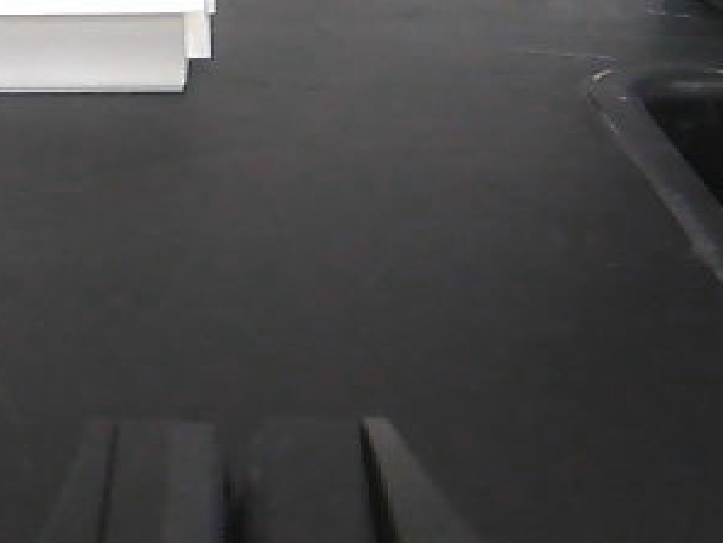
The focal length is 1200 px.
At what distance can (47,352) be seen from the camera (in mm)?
445

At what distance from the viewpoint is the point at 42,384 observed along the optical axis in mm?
429

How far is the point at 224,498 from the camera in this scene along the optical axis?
0.332 ft

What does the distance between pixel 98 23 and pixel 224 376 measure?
0.942 ft

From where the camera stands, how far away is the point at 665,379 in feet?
1.494

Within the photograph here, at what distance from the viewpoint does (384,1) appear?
2.703 ft

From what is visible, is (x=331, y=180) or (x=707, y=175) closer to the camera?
(x=331, y=180)

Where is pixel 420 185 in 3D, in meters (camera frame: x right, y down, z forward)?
(0.028, -0.042, 0.585)

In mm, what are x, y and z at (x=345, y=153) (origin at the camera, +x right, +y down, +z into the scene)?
(-8, -60, 614)

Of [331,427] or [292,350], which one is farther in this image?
[292,350]

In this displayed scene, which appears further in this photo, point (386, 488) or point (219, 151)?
point (219, 151)

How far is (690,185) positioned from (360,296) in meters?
0.199

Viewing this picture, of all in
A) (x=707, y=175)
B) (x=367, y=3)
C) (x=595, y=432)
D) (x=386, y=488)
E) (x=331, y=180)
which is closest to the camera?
(x=386, y=488)

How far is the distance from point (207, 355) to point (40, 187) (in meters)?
0.163

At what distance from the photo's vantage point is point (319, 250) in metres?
0.524

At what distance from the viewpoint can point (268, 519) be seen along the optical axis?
101mm

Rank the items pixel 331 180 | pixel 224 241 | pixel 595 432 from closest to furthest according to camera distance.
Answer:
pixel 595 432 < pixel 224 241 < pixel 331 180

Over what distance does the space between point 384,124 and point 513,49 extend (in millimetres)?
146

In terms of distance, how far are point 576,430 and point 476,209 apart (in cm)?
16.4

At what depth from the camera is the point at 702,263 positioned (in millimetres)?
533

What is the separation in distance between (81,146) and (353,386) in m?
0.239

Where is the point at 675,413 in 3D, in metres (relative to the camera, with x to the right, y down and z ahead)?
(0.108, 0.049, 0.438)

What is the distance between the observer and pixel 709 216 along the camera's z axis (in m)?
0.574
